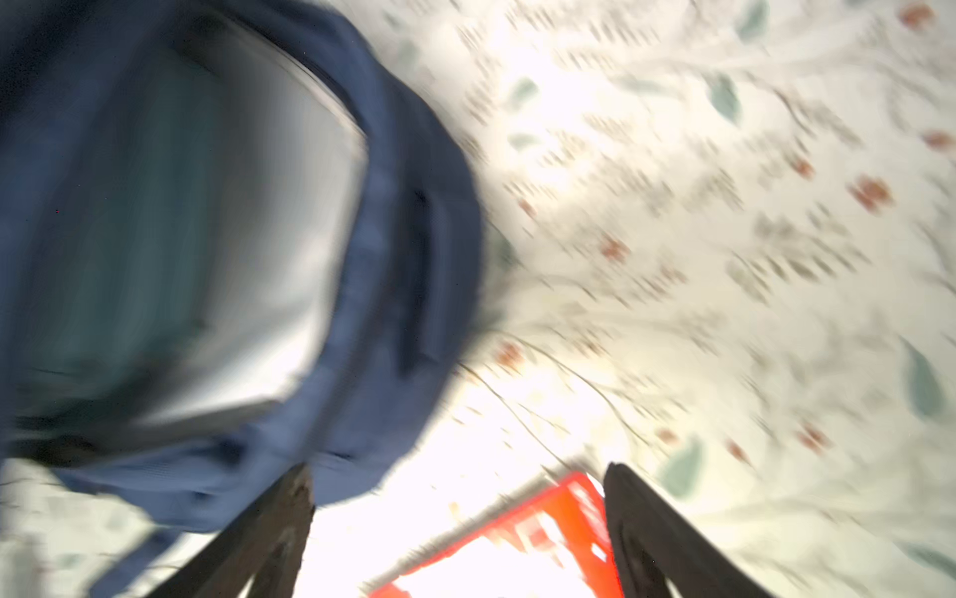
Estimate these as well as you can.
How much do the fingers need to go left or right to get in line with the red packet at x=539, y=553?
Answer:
From here, 1.7 inches right.
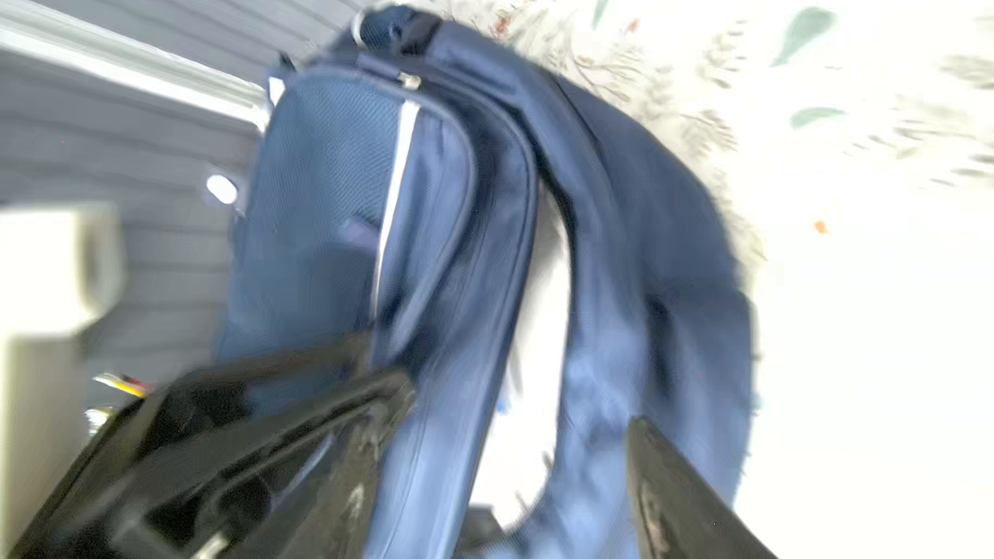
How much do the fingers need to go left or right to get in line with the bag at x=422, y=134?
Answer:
From here, 1.5 inches left.
